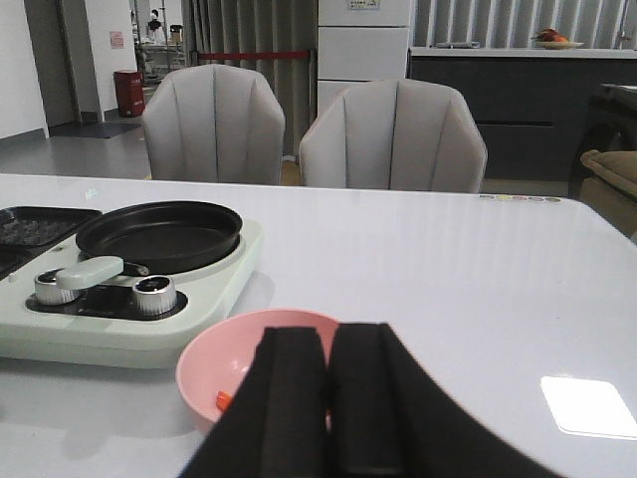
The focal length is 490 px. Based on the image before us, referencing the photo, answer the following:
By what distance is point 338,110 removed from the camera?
1333 millimetres

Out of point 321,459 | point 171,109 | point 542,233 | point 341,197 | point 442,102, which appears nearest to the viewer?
point 321,459

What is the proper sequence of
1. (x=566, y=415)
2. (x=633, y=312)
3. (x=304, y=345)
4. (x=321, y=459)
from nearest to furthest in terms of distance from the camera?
(x=321, y=459), (x=304, y=345), (x=566, y=415), (x=633, y=312)

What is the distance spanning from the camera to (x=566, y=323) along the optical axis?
496mm

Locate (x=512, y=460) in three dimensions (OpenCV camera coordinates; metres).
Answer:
(0.026, 0.031, 0.066)

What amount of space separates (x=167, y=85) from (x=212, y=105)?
0.167 meters

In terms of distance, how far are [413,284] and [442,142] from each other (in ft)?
2.597

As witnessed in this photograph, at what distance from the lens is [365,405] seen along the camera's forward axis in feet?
0.280

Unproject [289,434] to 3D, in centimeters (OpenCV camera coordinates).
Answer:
(-0.4, 3.2, 7.5)

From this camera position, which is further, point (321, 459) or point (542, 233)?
point (542, 233)

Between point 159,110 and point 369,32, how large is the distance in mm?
1836

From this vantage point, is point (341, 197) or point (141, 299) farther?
point (341, 197)

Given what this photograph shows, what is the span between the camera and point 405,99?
1.338 metres

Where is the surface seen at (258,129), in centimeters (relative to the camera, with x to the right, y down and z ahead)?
(-20.5, -34.7, 174.8)

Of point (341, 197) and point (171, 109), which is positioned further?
point (171, 109)

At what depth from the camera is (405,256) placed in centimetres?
64.1

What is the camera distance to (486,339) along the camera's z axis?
0.469m

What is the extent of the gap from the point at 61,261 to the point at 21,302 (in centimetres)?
7.8

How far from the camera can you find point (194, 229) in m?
0.573

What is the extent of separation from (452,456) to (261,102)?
1744 millimetres

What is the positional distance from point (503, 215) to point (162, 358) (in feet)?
1.959

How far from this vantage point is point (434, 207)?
2.700 feet

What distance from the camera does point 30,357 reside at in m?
0.394
